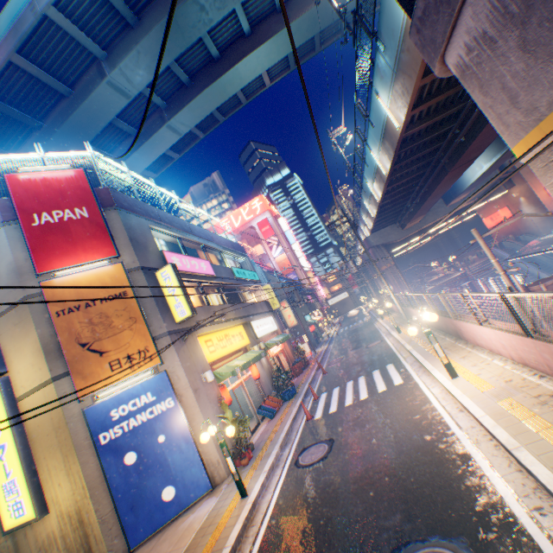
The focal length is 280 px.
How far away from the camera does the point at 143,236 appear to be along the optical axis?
12.8 meters

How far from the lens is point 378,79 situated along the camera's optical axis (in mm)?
11891

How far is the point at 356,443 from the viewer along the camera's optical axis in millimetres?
8367

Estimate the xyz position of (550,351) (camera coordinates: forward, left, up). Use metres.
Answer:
(5.95, -5.90, -1.61)

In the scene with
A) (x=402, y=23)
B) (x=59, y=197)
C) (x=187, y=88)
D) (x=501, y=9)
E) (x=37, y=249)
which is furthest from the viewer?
(x=187, y=88)

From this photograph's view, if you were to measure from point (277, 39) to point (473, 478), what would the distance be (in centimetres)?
2683

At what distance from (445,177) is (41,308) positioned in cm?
2267

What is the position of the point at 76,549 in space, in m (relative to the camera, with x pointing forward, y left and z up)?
(8.38, 6.06, -8.28)

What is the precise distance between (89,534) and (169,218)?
1363cm

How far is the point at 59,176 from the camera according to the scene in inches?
447

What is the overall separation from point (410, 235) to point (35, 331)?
118 ft

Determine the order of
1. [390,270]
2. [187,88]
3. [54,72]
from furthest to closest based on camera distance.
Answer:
[390,270] → [187,88] → [54,72]

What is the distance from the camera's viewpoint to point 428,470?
591 centimetres

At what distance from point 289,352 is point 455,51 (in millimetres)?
21830

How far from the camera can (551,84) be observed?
4.77m

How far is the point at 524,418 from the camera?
18.6 ft

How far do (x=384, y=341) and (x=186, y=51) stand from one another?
83.4 ft

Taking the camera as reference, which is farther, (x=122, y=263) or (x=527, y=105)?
(x=122, y=263)

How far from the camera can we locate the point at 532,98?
17.1 ft

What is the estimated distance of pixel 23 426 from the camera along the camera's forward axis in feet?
30.0

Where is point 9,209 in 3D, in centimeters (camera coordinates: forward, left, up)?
(1036, 999, 251)

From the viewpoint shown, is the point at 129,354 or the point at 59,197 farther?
the point at 59,197
